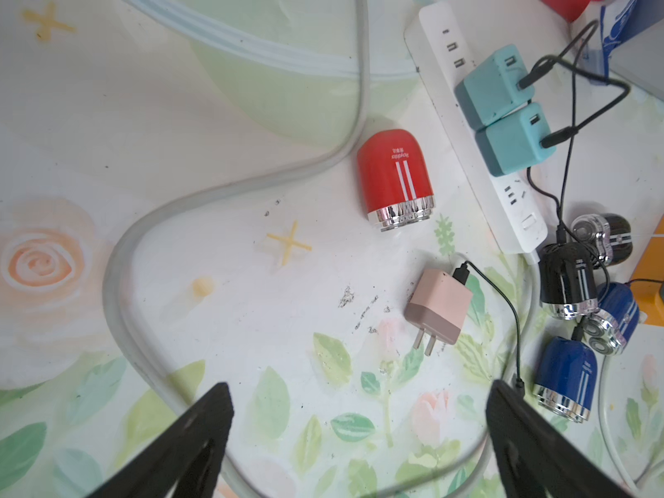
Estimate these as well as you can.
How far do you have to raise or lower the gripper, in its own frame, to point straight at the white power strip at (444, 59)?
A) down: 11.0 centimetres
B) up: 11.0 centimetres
B
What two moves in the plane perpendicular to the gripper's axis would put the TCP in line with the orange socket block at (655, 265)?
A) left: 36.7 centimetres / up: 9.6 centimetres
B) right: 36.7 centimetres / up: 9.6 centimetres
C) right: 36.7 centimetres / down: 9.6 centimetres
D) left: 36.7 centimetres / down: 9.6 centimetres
C
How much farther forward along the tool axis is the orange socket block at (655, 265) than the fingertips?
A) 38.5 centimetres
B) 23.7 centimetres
B
